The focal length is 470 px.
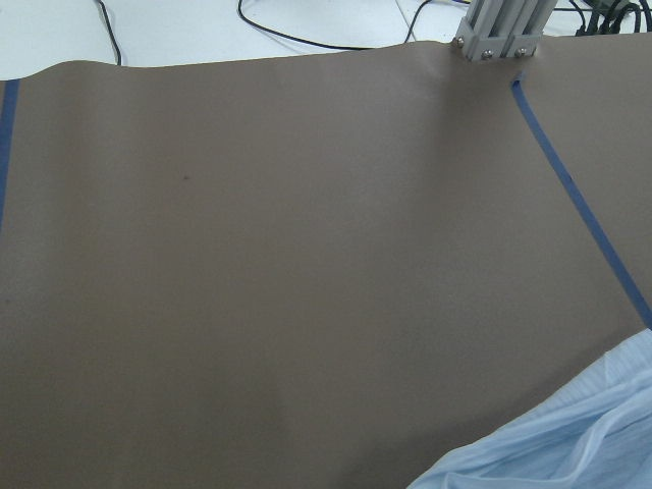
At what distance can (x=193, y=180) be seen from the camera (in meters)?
0.33

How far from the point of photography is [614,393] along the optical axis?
0.25m

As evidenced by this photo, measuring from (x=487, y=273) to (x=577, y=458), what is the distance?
11.6 cm

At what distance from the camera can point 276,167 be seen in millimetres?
340

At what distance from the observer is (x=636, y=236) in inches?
13.28

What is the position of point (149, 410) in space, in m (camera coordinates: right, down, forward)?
(-0.093, 0.086, 0.250)

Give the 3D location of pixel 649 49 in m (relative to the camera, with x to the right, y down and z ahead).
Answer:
(0.312, -0.191, 0.454)

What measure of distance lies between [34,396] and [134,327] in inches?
2.34

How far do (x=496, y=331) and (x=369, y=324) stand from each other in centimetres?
7.9

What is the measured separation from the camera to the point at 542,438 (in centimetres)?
24.4

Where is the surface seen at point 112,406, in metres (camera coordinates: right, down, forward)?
(-0.112, 0.084, 0.249)

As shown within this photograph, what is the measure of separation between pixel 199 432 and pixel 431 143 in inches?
10.20

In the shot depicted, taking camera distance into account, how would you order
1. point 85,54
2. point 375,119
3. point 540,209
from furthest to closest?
point 85,54 > point 375,119 > point 540,209

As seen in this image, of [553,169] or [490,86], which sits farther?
[490,86]

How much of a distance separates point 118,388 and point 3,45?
476mm

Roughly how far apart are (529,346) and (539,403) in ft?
0.11

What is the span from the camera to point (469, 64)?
1.352ft

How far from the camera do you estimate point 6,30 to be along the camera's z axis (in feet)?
1.76

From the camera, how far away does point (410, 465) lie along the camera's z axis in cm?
24.8

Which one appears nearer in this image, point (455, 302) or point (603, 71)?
point (455, 302)

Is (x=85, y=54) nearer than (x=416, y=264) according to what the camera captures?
No

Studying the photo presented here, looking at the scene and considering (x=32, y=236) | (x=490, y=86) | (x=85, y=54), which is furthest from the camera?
(x=85, y=54)

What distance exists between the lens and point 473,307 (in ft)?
0.98
